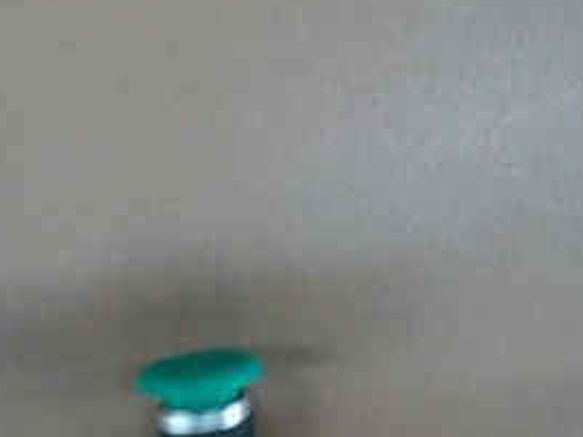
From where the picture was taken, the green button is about 10 in away.
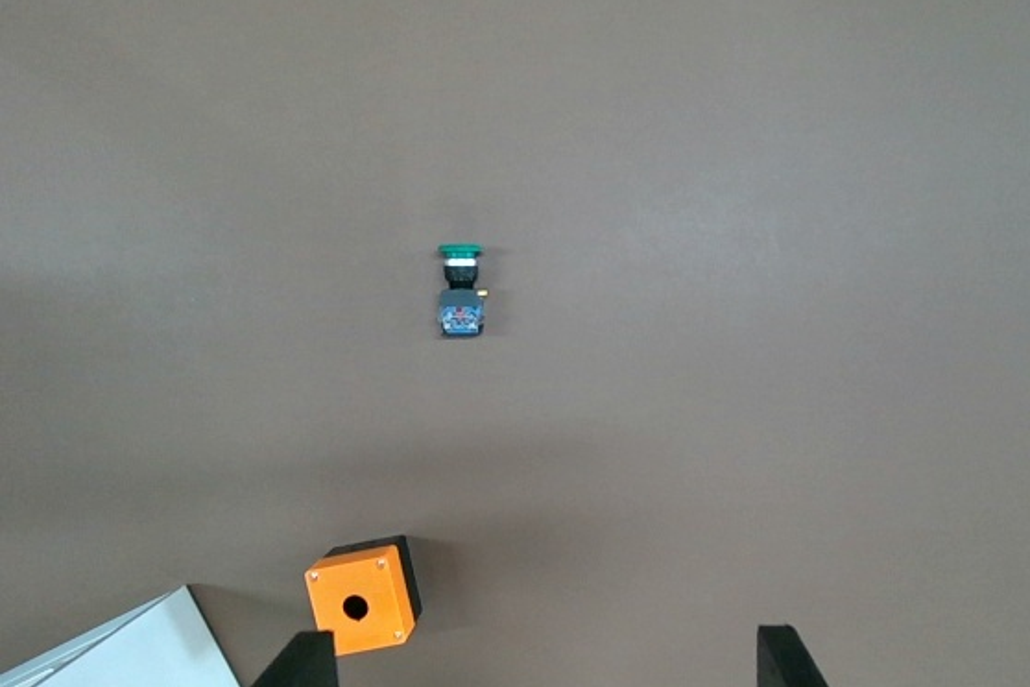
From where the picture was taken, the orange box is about 24 in away.
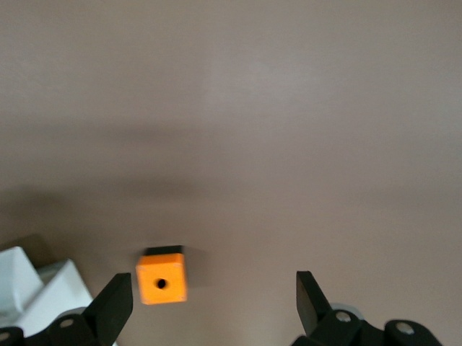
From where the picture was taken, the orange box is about 19 in away.
